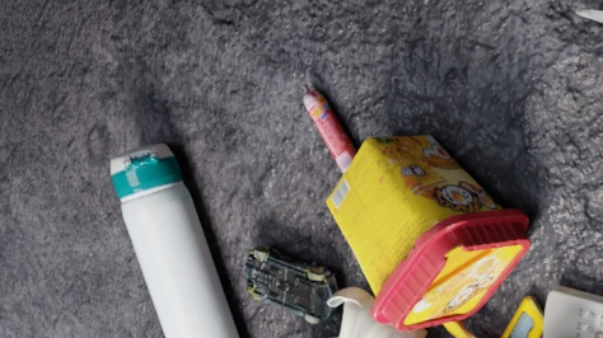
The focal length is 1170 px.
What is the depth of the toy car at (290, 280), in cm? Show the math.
Endpoints: (244, 262), (334, 293)
Physical span ~ 8.4 cm
Span in the image = sqrt((334 - 244)**2 + (293 - 262)**2) = 95 px
Distance = focal length * physical span / span in the image = 1170 * 8.4 / 95 = 103.5 cm
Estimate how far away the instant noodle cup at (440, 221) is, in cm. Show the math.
Endpoints: (339, 177), (488, 301)
Physical span ~ 14.8 cm
Span in the image = sqrt((488 - 339)**2 + (301 - 177)**2) = 194 px
Distance = focal length * physical span / span in the image = 1170 * 14.8 / 194 = 89.3 cm
